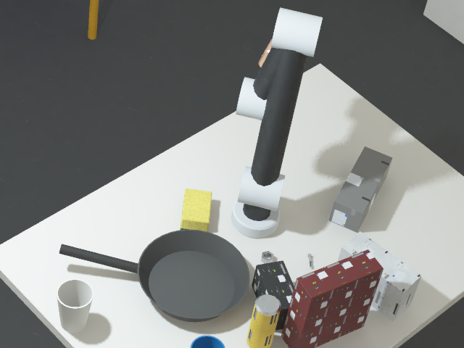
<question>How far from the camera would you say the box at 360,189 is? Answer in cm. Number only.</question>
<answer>287</answer>
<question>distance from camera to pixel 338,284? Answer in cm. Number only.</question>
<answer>251</answer>
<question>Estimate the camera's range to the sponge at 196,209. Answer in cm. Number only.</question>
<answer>281</answer>
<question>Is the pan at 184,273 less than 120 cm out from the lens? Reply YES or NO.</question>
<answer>NO.</answer>
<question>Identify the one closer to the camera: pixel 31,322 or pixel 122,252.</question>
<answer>pixel 122,252</answer>
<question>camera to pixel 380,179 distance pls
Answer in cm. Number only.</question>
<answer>290</answer>
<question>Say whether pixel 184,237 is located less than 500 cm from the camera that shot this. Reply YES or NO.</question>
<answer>YES.</answer>
